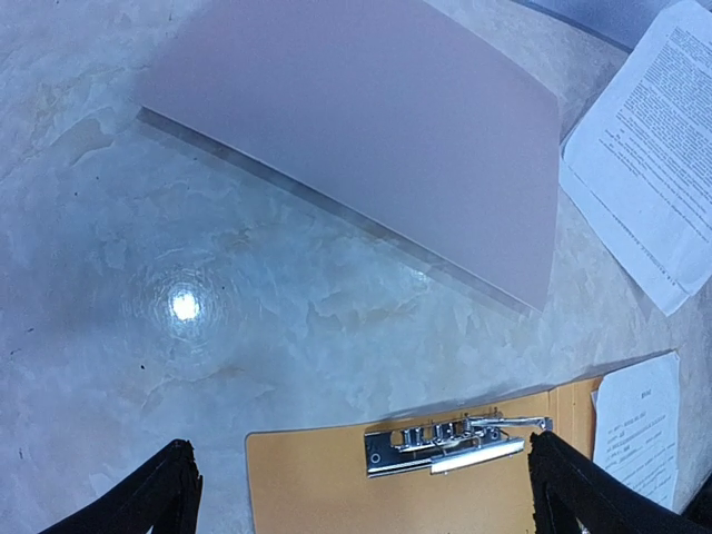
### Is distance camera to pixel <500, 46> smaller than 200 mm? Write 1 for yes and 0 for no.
0

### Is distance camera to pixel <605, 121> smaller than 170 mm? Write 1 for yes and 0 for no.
0

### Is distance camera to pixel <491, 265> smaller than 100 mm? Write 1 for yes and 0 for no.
0

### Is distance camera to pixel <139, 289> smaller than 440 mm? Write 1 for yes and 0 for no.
1

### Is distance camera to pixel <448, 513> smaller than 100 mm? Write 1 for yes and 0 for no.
0

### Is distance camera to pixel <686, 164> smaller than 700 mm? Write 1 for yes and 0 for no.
1

